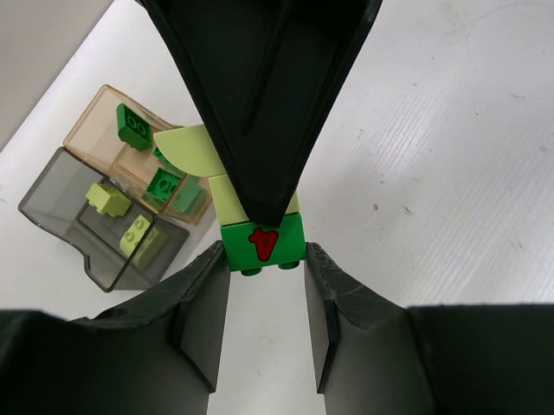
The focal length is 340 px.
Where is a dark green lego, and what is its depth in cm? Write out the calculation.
Position in the image: (133, 130)
Edge pixels: (117, 118), (152, 145)
Apparent size = √((152 - 117)² + (145 - 118)²) = 44 px
True size ≈ 4.7 cm
Distance = focal length · true size / apparent size = 340 · 4.7 / 44 = 36.3 cm
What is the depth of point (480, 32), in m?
0.321
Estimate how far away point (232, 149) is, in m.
0.113
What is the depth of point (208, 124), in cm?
10.9
